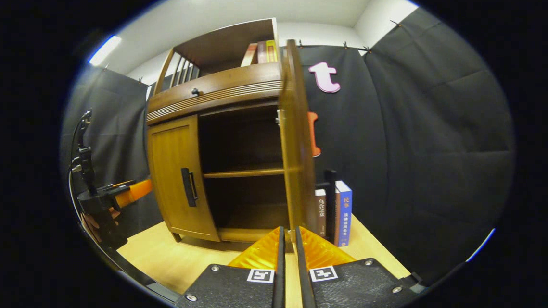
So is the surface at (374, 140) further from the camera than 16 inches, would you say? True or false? true
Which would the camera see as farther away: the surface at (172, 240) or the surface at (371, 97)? the surface at (371, 97)
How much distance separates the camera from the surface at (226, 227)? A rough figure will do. 23 inches
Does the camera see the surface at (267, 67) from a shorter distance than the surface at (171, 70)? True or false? true
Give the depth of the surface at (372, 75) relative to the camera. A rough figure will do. 33 inches
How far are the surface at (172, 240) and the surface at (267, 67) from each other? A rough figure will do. 39 inches
